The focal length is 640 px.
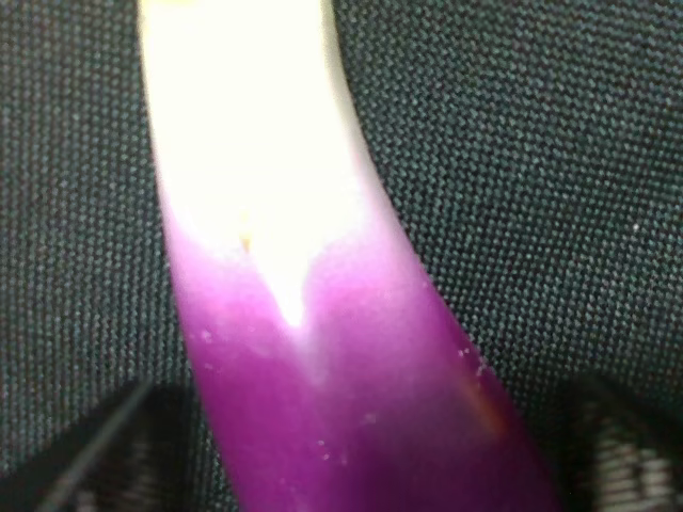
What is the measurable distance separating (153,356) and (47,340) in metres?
0.021

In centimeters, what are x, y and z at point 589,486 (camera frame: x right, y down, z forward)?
(4.6, 4.1, 11.9)

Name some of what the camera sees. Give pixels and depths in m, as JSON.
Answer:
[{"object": "eggplant", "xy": [321, 352], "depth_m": 0.089}]

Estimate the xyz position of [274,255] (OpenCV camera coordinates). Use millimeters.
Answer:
(-9, -1, 88)

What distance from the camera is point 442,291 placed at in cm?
12.6

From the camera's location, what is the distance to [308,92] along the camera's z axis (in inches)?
3.70

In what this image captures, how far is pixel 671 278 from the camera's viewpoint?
12.8 cm

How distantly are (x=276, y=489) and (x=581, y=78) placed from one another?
0.088m

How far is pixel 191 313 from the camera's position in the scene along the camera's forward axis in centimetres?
9.5

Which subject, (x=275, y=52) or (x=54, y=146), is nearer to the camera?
(x=275, y=52)

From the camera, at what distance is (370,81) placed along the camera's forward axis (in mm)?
117

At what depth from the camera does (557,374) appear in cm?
13.1

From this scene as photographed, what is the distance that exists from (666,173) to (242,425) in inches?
3.58

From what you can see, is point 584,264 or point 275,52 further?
point 584,264

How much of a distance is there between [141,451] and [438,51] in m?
0.089

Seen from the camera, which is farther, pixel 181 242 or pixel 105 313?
pixel 105 313

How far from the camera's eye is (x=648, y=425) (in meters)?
0.101

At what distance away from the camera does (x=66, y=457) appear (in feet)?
0.319
